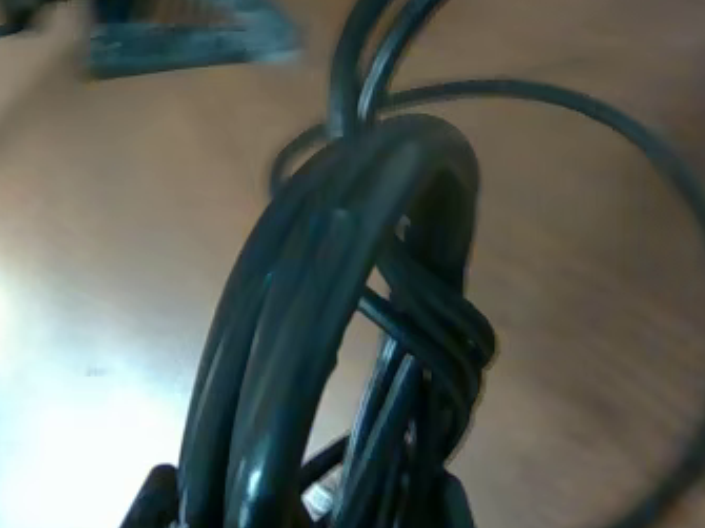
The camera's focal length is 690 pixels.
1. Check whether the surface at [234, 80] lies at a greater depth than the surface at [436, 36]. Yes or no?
yes
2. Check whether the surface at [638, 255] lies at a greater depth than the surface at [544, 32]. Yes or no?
no
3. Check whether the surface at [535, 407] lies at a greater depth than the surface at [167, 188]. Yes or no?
no
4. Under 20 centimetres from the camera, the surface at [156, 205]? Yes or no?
no
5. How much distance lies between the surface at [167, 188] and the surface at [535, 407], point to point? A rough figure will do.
The distance is about 30 centimetres.
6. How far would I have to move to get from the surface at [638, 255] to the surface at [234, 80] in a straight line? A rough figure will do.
~31 centimetres
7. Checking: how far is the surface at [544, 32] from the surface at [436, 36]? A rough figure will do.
Looks like 6 centimetres.
